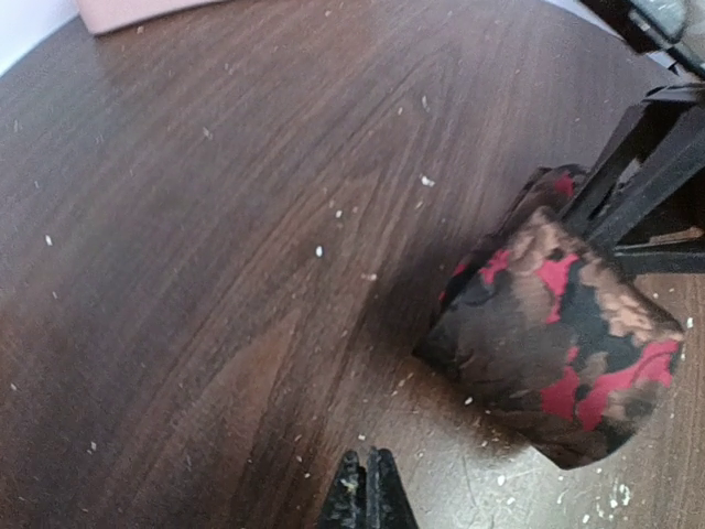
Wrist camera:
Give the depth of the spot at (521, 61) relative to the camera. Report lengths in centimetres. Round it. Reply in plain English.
The camera sees the spot at (521, 61) at a depth of 25 centimetres.
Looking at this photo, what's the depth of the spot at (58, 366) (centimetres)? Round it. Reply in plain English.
The spot at (58, 366) sits 12 centimetres from the camera.
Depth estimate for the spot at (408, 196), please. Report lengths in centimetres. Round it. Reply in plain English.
The camera is separated from the spot at (408, 196) by 18 centimetres.
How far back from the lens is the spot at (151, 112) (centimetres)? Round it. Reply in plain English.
In camera coordinates, the spot at (151, 112) has a depth of 19 centimetres.
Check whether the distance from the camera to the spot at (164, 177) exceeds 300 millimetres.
No
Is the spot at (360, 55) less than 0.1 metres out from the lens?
No
